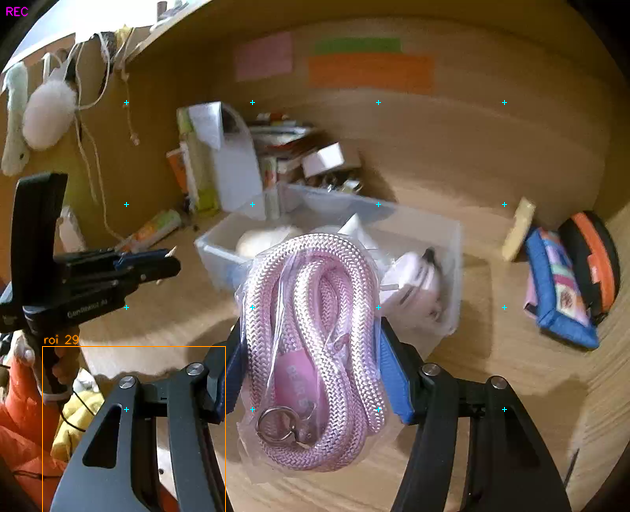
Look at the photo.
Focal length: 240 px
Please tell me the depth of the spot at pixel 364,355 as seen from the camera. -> 94 millimetres.
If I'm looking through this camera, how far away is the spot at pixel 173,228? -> 404 millimetres.
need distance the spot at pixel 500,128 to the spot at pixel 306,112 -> 324 millimetres.
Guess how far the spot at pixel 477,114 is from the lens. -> 236 millimetres.
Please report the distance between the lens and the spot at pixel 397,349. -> 84 millimetres.
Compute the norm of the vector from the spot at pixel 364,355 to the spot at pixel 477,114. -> 356 millimetres.
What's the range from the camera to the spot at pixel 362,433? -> 80 millimetres.
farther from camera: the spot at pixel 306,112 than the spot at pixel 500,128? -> Yes.
